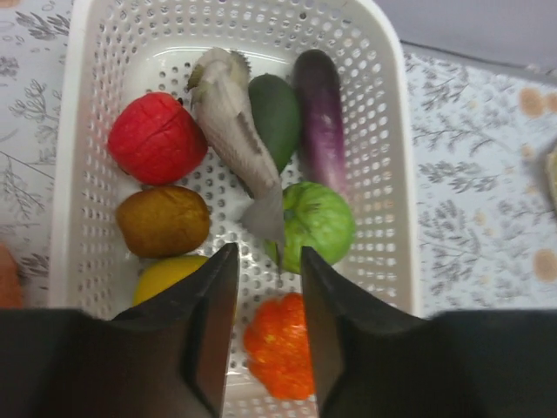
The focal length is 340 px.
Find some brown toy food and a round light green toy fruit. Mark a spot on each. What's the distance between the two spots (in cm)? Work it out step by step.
Brown toy food: pixel (163, 221), depth ≈ 24.3 cm
Round light green toy fruit: pixel (319, 222), depth ≈ 24.4 cm
Offset across the image ≈ 11.2 cm
Depth offset = 24.4 − 24.3 = 0.1 cm
Straight-line distance = √(offset across the image² + depth offset²) = √(11.2² + 0.1²) = 11.2 cm
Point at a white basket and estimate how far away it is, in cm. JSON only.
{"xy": [132, 47], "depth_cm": 27.4}
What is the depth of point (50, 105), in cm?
28.0
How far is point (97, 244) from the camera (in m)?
0.237
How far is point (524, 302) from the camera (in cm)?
38.2
